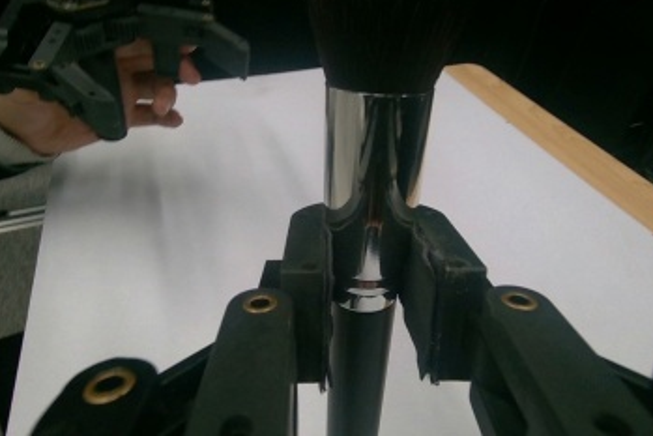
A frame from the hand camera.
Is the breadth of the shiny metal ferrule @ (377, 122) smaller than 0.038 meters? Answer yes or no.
Yes
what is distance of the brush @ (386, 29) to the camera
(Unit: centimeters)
6 centimeters
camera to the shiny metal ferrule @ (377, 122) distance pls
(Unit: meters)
0.07 meters
